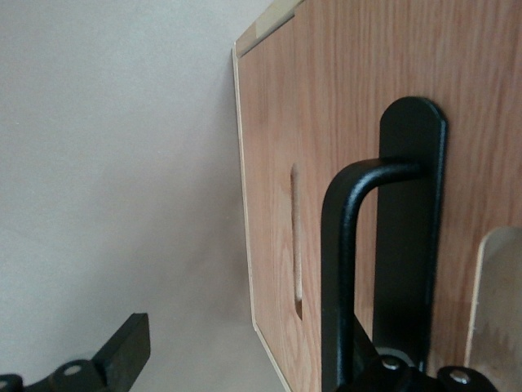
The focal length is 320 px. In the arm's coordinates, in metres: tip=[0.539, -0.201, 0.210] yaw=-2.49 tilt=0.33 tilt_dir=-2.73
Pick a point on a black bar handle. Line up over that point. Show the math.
Black bar handle: at (341, 269)
Spot straight below the gripper: (193, 207)
Offset right in the image ≈ 0.018 m
Offset up in the image ≈ 0.044 m, ignoring height (the point only appears below the landing spot because of the viewpoint)
Image right, in the arm's axes = (cos(yaw), sin(yaw)) = (cos(-2.49), sin(-2.49)) = (-0.795, -0.606)
Image up, in the arm's axes = (-sin(yaw), cos(yaw)) = (0.606, -0.795)
Move = offset right × image right + offset up × image up = 0.018 × (-0.795, -0.606) + 0.044 × (0.606, -0.795) = (0.012, -0.046) m
Goal = tip + move = (0.539, -0.201) + (0.012, -0.046) = (0.551, -0.247) m
Length of the move = √(0.012² + (-0.046)²) = 0.048 m
Already lined up (within 0.02 m)? 0.048 ≥ 0.02, so no
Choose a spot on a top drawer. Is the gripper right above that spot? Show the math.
Top drawer: at (342, 106)
Spot straight below the gripper: (193, 207)
Offset right in the image ≈ 0.055 m
Offset up in the image ≈ 0.097 m
Image right, in the arm's axes = (cos(yaw), sin(yaw)) = (cos(-2.49), sin(-2.49)) = (-0.795, -0.606)
Image up, in the arm's axes = (-sin(yaw), cos(yaw)) = (0.606, -0.795)
Move = offset right × image right + offset up × image up = 0.055 × (-0.795, -0.606) + 0.097 × (0.606, -0.795) = (0.015, -0.110) m
Goal = tip + move = (0.539, -0.201) + (0.015, -0.110) = (0.554, -0.311) m
Length of the move = √(0.015² + (-0.110)²) = 0.111 m
Lined up (within 0.02 m)? 0.111 ≥ 0.02, so no
